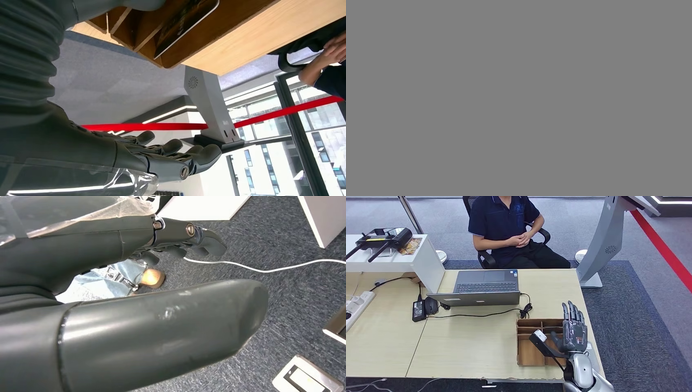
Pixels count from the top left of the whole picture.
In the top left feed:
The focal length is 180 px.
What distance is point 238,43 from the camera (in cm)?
43.8

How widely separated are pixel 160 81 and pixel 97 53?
1162mm

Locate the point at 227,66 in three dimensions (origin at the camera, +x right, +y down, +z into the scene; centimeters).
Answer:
(17.3, -10.8, 56.0)

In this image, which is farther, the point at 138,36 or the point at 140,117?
the point at 140,117

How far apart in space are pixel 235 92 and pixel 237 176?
6.506ft

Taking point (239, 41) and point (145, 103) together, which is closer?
point (239, 41)

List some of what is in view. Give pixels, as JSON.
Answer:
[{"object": "dark glossy card", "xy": [185, 23]}]

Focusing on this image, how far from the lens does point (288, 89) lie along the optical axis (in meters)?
3.47

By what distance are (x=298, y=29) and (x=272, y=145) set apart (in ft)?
12.83

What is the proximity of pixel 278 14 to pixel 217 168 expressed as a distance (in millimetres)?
3881

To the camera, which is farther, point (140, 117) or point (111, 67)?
point (140, 117)

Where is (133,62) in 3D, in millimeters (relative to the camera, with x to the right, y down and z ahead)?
(-445, -432, 2023)

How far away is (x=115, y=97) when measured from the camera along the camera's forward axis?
297.5cm

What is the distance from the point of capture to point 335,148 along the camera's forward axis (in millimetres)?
3058

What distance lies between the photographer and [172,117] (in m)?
3.84

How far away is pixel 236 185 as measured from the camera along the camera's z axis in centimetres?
399.6

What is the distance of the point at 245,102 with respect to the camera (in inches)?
173.94

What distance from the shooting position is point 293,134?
323.4cm
